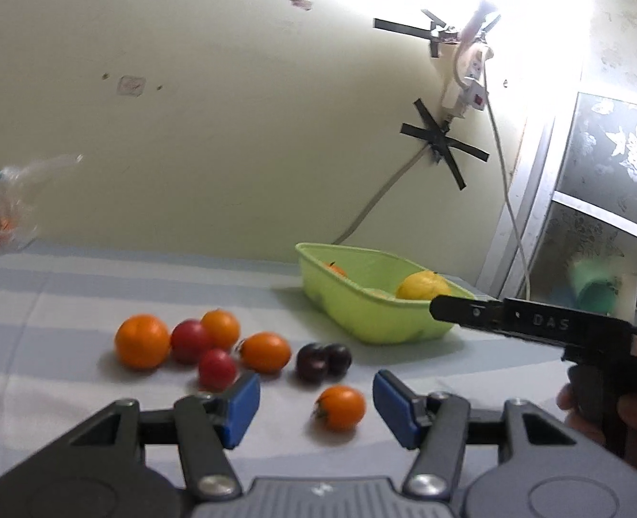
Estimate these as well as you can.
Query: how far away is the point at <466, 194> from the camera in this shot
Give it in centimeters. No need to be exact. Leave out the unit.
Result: 67
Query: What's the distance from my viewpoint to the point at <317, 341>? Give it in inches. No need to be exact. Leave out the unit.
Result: 12
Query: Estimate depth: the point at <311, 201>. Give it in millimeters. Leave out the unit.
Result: 537
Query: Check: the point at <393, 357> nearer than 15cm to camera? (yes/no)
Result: no
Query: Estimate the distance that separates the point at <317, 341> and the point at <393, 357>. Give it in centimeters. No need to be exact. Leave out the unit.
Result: 7
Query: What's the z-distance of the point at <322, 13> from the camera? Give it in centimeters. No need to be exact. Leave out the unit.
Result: 43
